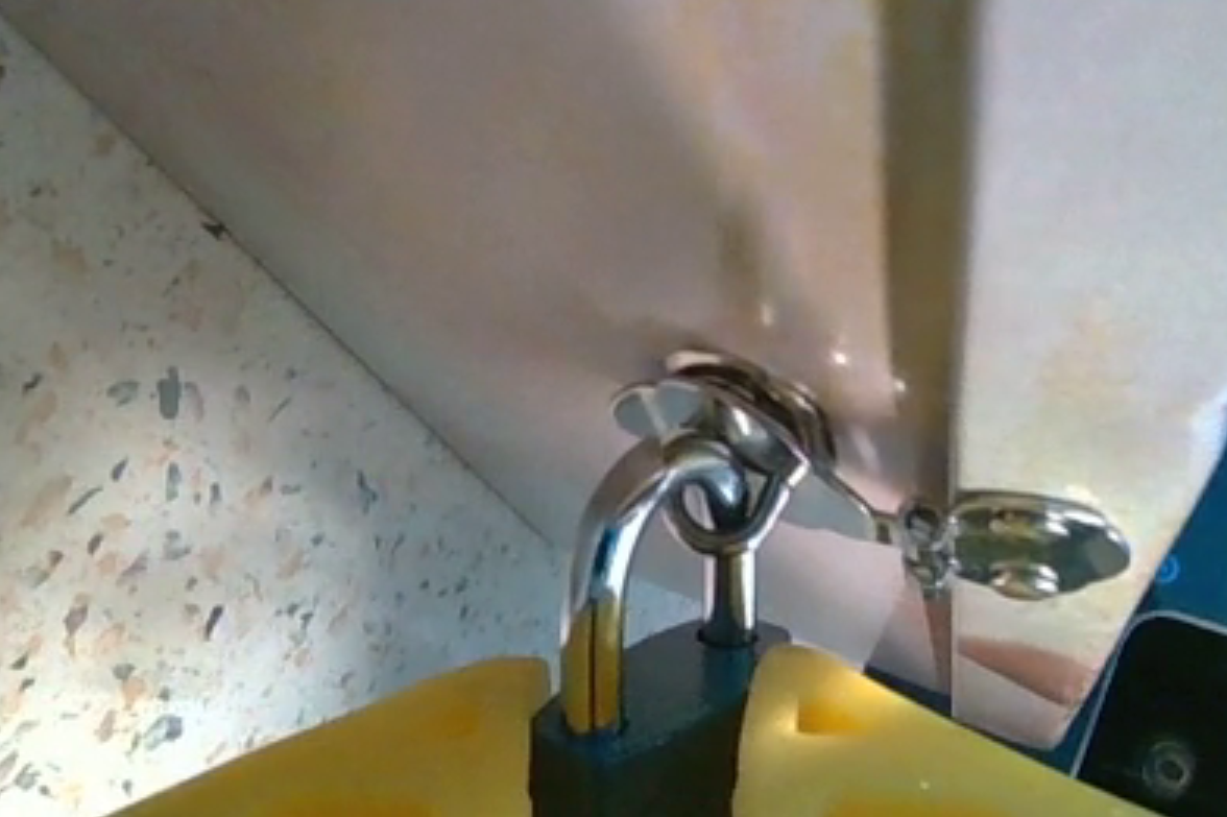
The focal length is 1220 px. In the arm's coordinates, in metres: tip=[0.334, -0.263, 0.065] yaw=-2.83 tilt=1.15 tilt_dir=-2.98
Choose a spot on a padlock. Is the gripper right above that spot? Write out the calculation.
Padlock: at (633, 812)
Going straight down, the gripper lands at: (114, 512)
Offset right in the picture ≈ -0.010 m (measured in the arm's xy plane; from this camera angle, the point appears right of the landing spot)
Offset up in the picture ≈ 0.007 m (measured in the arm's xy plane; from this camera angle, the point appears below the landing spot)
Picture right, in the arm's axes = (cos(yaw), sin(yaw)) = (cos(-2.83), sin(-2.83)) = (-0.952, -0.307)
Picture up, in the arm's axes = (-sin(yaw), cos(yaw)) = (0.307, -0.952)
Move = offset right × picture right + offset up × picture up = -0.010 × (-0.952, -0.307) + 0.007 × (0.307, -0.952) = (0.012, -0.004) m
New position = tip + move = (0.334, -0.263) + (0.012, -0.004) = (0.346, -0.267) m
Length of the move = √(0.012² + (-0.004)²) = 0.013 m
Lined up (within 0.02 m)? 0.013 < 0.02, so yes
